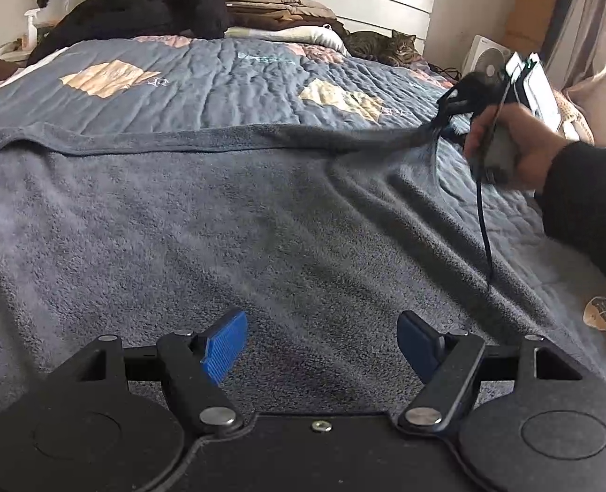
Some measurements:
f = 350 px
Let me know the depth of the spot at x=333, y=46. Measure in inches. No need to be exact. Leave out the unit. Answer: 49
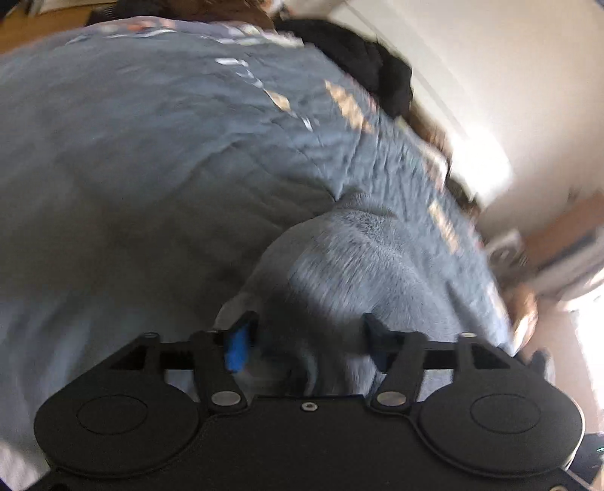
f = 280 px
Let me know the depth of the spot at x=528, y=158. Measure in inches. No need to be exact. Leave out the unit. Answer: 62
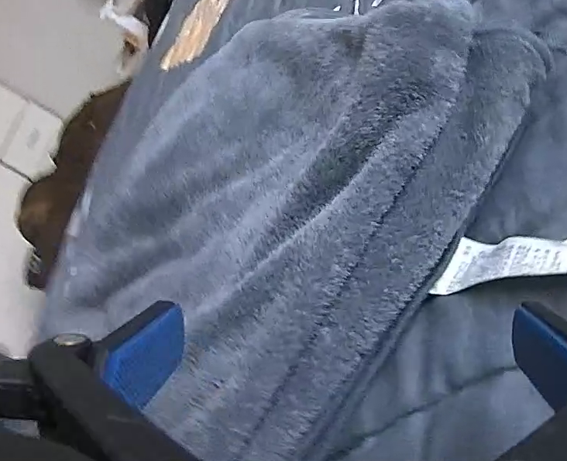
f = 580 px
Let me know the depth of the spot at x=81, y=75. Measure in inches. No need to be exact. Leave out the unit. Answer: 92
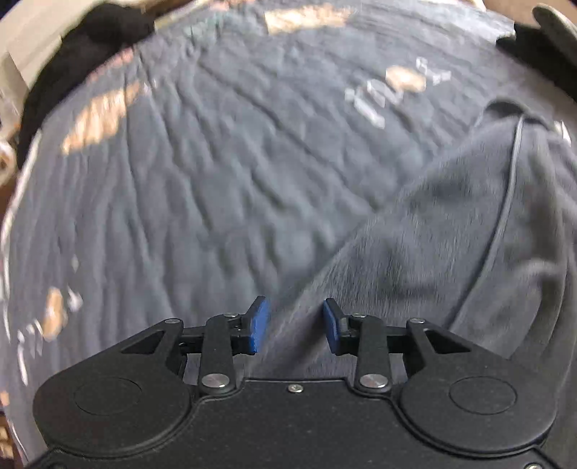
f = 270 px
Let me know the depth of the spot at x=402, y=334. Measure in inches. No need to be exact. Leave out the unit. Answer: 4
